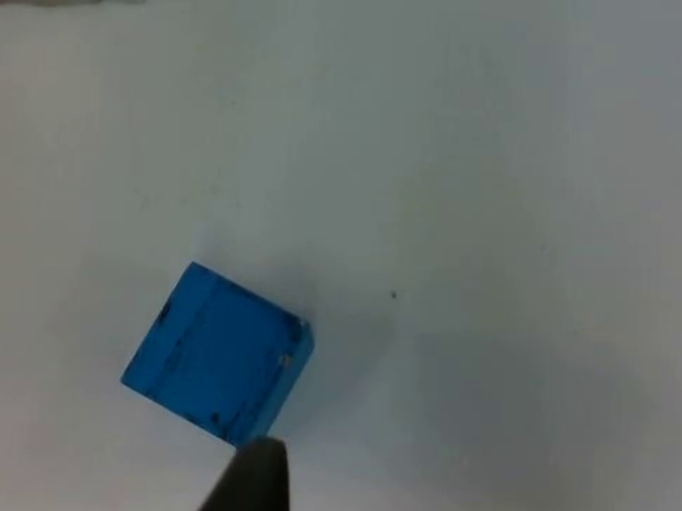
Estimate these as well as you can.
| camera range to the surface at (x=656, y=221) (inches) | 13.7 |
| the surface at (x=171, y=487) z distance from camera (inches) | 12.9 |
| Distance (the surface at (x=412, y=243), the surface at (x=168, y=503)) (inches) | 5.5 |
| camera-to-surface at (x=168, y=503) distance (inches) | 12.8 |
